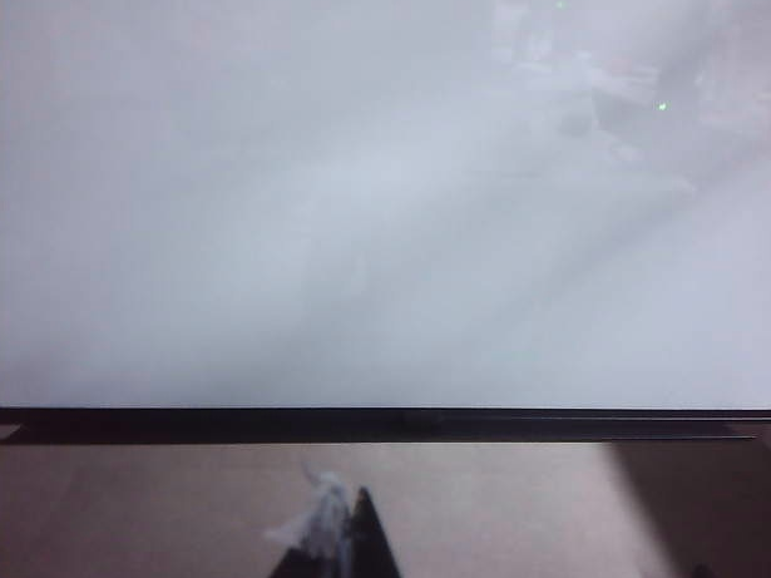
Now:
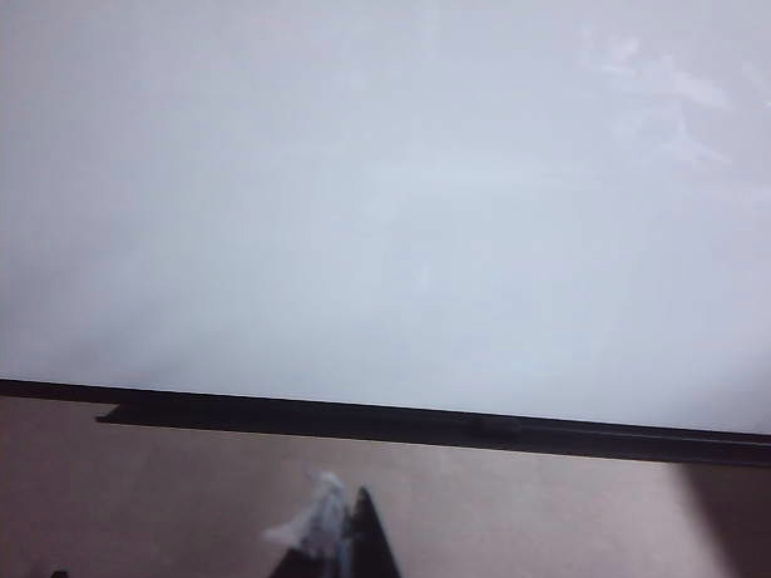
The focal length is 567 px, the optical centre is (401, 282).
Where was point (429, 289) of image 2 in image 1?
[346, 287]
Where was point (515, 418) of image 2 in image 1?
[439, 410]
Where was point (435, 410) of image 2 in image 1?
[360, 408]
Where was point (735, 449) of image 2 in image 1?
[645, 425]
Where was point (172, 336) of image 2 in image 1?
[77, 350]
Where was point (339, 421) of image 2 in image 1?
[261, 426]
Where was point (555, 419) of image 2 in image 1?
[478, 408]
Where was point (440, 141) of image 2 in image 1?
[348, 138]
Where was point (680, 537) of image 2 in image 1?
[610, 512]
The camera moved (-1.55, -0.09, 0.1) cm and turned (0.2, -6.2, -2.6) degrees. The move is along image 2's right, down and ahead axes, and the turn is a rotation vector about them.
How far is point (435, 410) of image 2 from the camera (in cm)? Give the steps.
In image 1: (360, 408)
Lens distortion: small
Corrected for the turn = (360, 408) rotated by (-0.2, 6.2, 2.6) degrees = (416, 409)
Shift in x = 416 − 435 = -19 px
Pixels from centre = 416 − 401 = 15 px
Depth = (focal length × move right − pixels from centre × move ahead) / shift = (567 × (-1.55) − 15 × 0.1) / (-19) = (-878.85 − 1.5) / (-19) = -880.35 / (-19) = 46.3 cm
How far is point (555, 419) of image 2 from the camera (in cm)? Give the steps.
In image 1: (478, 408)
Lens distortion: small
Corrected for the turn = (478, 408) rotated by (-0.2, 6.2, 2.6) degrees = (536, 418)
Shift in x = 536 − 555 = -19 px
Pixels from centre = 536 − 401 = 135 px
Depth = (focal length × move right − pixels from centre × move ahead) / shift = (567 × (-1.55) − 135 × 0.1) / (-19) = (-878.85 − 13.5) / (-19) = -892.35 / (-19) = 47.0 cm
